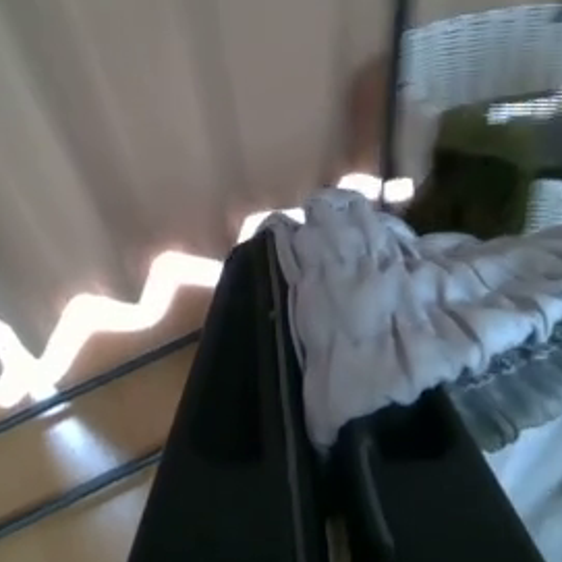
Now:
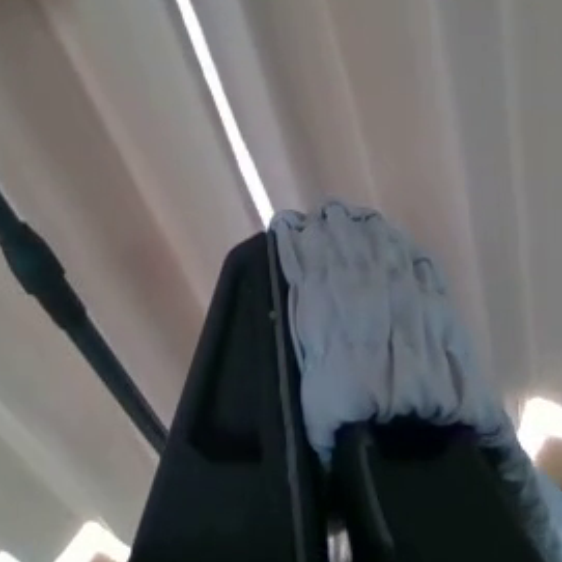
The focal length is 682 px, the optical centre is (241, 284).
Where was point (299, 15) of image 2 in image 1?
out of view
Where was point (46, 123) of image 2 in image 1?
out of view
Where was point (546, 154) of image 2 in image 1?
out of view
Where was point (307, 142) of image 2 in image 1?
out of view
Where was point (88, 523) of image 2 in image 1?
out of view
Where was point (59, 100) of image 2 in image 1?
out of view
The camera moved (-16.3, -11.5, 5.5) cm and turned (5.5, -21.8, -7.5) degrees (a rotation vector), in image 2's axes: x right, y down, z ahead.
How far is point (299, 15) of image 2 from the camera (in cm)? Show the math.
Match in image 1: out of view, so can't triangulate
Depth by eye ≈ 59.6 cm
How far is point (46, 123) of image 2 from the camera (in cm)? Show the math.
Match in image 1: out of view, so can't triangulate
Depth by eye ≈ 64.3 cm
